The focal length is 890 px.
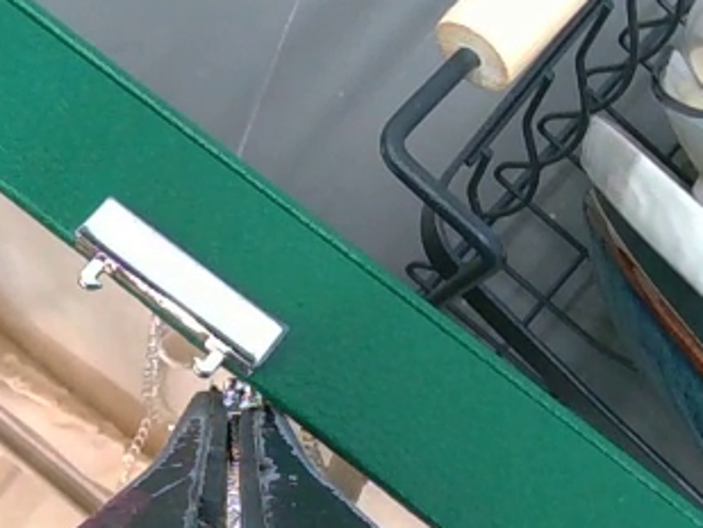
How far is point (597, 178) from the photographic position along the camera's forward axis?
0.26 meters

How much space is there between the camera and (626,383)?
0.34 m

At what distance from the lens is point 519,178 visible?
1.171 ft

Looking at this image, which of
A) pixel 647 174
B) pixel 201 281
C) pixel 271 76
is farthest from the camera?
pixel 271 76

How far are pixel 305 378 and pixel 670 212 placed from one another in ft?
0.42

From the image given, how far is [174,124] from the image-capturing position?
0.14 meters

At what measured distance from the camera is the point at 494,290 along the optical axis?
0.35m

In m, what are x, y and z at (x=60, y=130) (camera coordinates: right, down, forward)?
(-0.044, -0.020, 0.131)

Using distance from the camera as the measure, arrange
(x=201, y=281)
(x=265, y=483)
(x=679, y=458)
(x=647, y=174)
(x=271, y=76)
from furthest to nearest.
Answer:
1. (x=271, y=76)
2. (x=679, y=458)
3. (x=647, y=174)
4. (x=201, y=281)
5. (x=265, y=483)

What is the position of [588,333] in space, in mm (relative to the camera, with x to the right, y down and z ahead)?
(88, 26, 346)

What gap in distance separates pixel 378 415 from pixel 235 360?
2.2 cm

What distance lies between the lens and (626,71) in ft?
1.09

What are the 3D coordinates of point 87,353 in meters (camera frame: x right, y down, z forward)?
(-0.072, 0.024, 0.237)

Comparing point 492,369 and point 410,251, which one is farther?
point 410,251

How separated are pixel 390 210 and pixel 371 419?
0.783 ft

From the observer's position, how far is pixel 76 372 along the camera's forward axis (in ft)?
0.82

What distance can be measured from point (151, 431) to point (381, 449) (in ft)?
0.43

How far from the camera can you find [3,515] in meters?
0.31

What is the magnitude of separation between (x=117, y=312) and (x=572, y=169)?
219 mm

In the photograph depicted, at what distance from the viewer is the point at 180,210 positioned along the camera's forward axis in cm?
13.2

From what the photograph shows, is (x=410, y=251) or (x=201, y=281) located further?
(x=410, y=251)

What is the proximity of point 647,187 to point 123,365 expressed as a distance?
140mm

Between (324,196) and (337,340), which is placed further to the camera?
(324,196)
